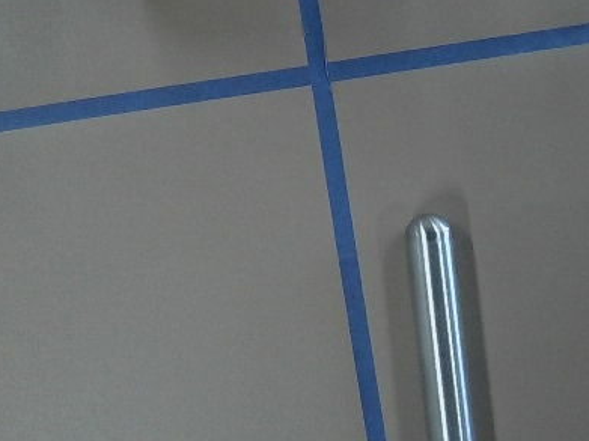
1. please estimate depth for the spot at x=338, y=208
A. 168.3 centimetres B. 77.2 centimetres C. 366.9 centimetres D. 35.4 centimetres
D. 35.4 centimetres
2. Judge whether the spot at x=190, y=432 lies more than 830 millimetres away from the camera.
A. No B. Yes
A. No
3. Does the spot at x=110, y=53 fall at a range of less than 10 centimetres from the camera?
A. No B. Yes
A. No
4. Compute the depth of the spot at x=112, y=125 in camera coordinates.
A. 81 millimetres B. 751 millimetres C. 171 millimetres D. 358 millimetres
D. 358 millimetres
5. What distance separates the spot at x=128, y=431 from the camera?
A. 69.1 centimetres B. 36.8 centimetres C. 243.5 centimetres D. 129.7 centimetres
B. 36.8 centimetres
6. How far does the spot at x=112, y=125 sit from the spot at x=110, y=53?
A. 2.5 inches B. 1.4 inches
B. 1.4 inches
